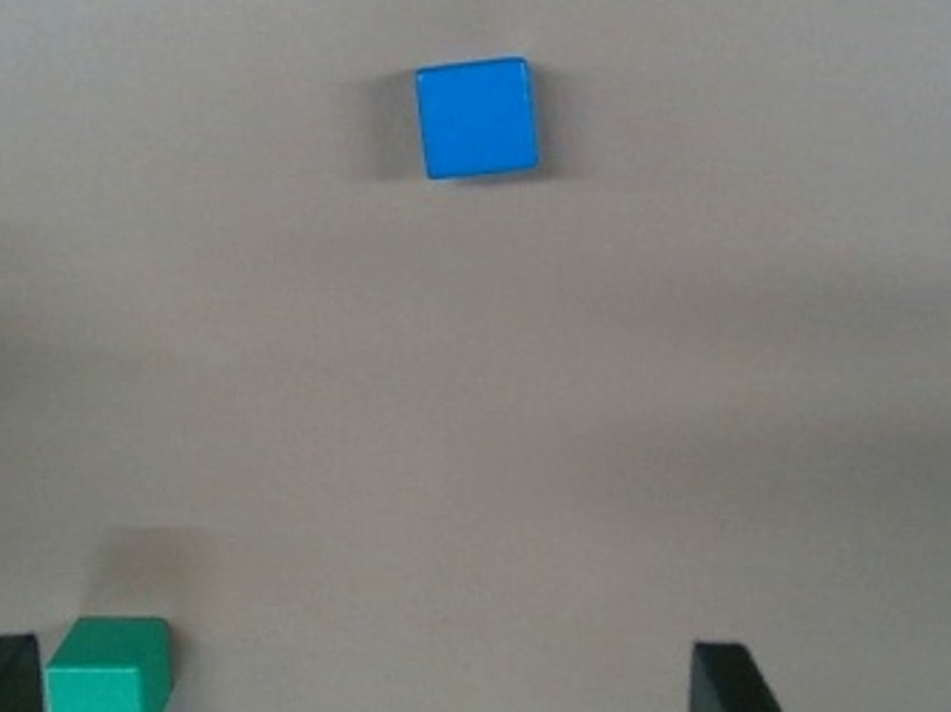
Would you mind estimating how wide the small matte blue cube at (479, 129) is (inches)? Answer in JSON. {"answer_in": 2.0}
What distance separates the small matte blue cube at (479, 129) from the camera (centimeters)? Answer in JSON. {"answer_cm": 49.1}
